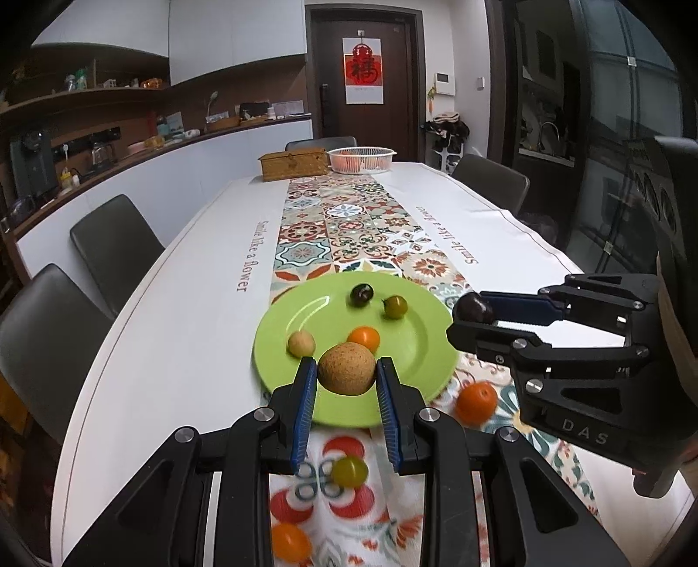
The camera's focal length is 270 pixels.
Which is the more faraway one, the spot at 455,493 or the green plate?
That's the green plate.

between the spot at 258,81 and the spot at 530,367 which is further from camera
Looks like the spot at 258,81.

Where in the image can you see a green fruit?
349,471

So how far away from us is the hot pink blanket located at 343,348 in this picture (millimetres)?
The camera can't see the hot pink blanket from here.

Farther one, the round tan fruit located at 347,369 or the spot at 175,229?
The spot at 175,229 is more distant.

